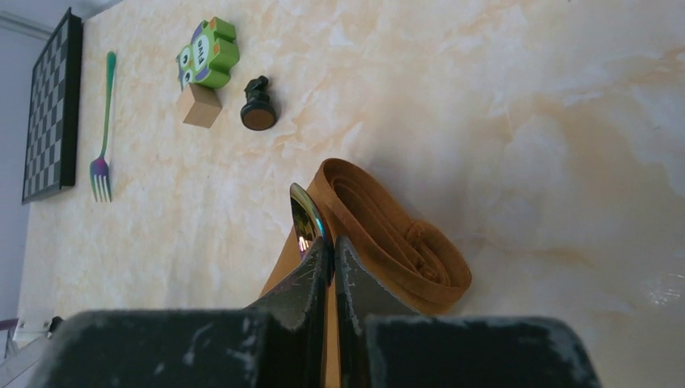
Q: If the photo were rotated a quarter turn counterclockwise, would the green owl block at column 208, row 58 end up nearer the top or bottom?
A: Bottom.
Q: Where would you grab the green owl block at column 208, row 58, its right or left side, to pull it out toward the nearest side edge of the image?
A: Left.
